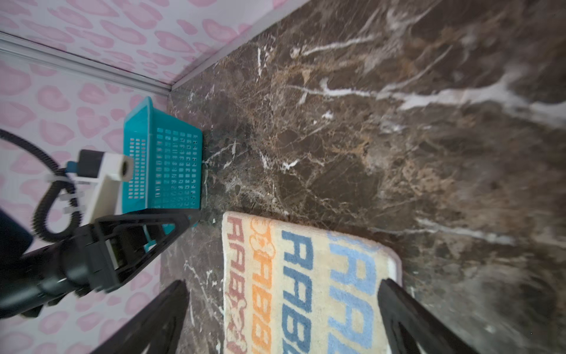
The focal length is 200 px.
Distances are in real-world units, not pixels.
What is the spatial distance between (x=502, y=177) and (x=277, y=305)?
23.5 centimetres

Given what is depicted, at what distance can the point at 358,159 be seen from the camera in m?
0.18

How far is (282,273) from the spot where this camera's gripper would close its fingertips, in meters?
0.15

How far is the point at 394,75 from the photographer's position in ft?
0.52

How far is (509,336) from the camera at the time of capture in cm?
11.3

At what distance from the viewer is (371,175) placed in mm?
170

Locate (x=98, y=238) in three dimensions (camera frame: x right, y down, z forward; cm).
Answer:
(-18.3, 5.7, 19.6)

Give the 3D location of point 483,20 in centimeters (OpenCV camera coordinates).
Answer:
(12.5, -9.1, 12.2)

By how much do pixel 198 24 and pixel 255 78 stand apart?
16.0 cm

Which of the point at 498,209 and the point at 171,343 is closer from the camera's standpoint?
the point at 171,343

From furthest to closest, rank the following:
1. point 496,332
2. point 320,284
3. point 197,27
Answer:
point 197,27 > point 320,284 > point 496,332

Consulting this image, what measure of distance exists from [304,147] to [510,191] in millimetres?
158

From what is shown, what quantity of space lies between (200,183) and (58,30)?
1.342ft

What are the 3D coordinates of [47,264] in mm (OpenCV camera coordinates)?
(-244, 85, 206)

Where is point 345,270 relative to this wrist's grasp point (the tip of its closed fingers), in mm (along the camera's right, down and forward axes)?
(59, 28, 85)

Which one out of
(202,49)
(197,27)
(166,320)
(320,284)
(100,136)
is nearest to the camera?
(166,320)

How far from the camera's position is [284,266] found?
0.768 ft

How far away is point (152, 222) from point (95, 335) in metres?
0.74

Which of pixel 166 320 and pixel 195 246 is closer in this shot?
pixel 166 320

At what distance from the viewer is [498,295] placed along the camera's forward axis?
116 millimetres

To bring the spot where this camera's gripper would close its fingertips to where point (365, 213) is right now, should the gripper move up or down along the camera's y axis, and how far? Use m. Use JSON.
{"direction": "up", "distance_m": 0.021}

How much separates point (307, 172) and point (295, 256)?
8.8cm

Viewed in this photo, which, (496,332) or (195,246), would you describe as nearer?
(496,332)

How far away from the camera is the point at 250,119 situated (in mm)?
299

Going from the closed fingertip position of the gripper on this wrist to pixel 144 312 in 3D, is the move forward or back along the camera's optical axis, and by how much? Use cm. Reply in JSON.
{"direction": "back", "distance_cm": 2.2}

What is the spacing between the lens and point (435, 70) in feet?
0.46

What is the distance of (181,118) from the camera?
52.6 centimetres
